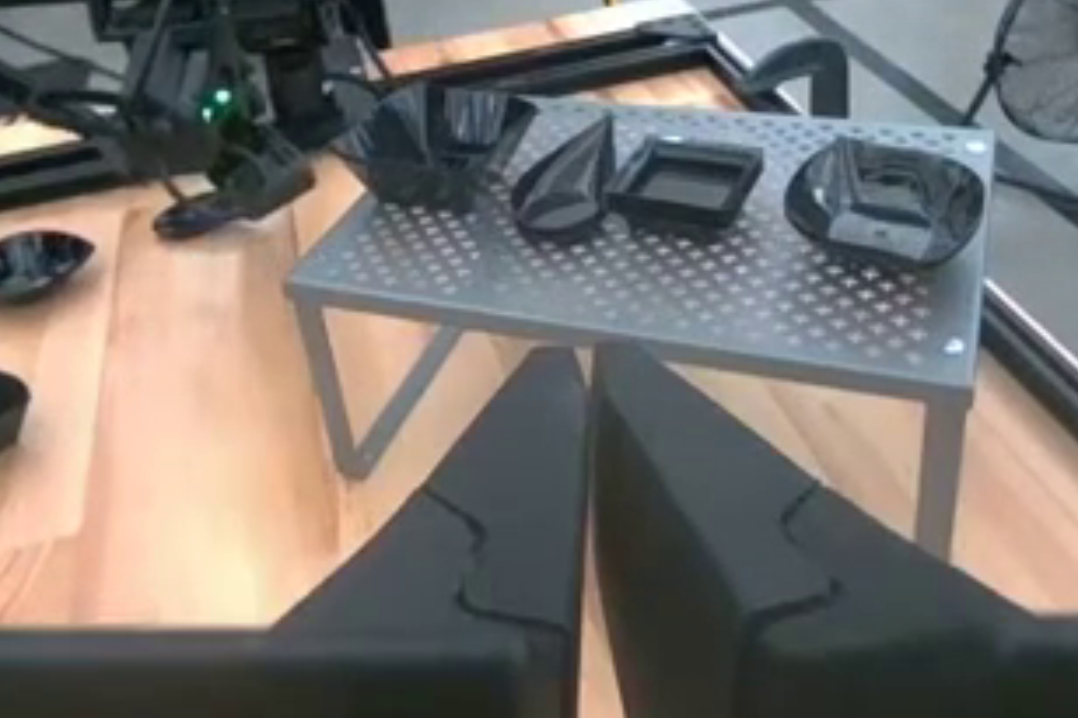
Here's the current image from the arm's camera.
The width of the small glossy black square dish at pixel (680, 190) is 6.6 cm.
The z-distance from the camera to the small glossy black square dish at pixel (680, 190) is 55.2 cm.
